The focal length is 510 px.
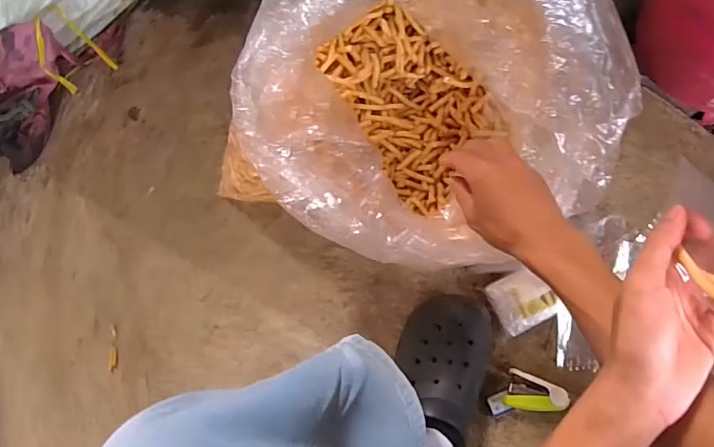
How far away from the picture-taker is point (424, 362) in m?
0.59

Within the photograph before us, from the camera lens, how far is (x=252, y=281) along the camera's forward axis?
0.72 metres

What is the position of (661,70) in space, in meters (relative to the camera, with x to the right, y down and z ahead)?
(0.424, -0.236, 0.621)

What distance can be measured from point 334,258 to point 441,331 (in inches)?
7.23

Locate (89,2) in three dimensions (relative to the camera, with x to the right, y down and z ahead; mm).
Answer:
(-508, -414, 789)

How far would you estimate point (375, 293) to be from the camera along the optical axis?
0.68m

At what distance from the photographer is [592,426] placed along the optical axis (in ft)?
0.83

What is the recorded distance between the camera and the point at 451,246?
0.47 meters

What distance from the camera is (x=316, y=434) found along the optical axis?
36.3 centimetres

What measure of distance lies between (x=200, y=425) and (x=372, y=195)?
0.26 metres

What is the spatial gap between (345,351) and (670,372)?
1.000ft

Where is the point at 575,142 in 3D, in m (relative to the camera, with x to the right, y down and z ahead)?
(0.204, -0.082, 0.451)

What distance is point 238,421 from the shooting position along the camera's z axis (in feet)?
1.01

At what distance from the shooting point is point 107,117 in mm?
825

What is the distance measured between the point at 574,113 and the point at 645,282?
0.24 meters

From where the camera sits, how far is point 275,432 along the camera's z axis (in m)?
0.33

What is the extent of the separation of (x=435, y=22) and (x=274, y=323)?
44.8 cm
